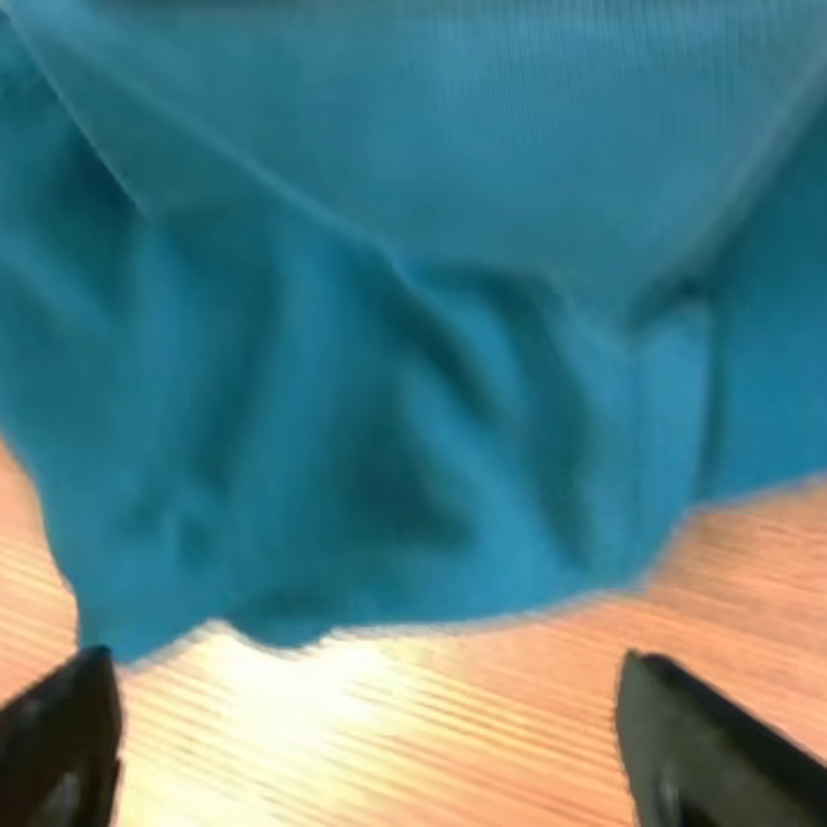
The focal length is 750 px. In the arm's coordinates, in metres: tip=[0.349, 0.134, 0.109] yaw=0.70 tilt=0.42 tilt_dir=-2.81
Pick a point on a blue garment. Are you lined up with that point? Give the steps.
Blue garment: at (400, 283)
Going straight down, the gripper lands at: (529, 473)
Gap right in the picture: about -0.031 m
Gap up in the picture: about 0.041 m
Picture right, in the arm's axes = (cos(yaw), sin(yaw)) = (cos(0.70), sin(0.70)) = (0.765, 0.644)
Picture up, in the arm's axes = (-sin(yaw), cos(yaw)) = (-0.644, 0.765)
Move = gap right * picture right + gap up * picture up = -0.031 * (0.765, 0.644) + 0.041 * (-0.644, 0.765) = (-0.050, 0.011) m
Goal = tip + move = (0.349, 0.134) + (-0.050, 0.011) = (0.299, 0.145) m
Distance to move = sqrt((-0.050)^2 + 0.011^2) = 0.051 m
Lined up (within 0.02 m)? 0.051 >= 0.02, so no
